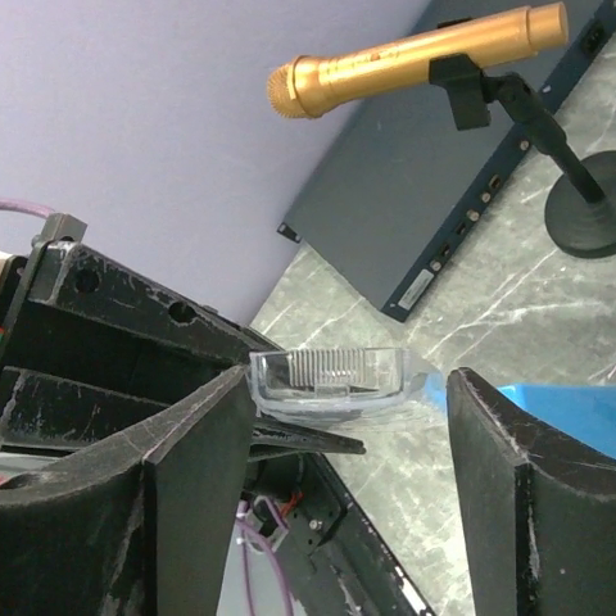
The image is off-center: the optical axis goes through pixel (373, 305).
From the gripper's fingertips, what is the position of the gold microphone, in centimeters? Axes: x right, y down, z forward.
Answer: -3.8, -18.9, 27.9
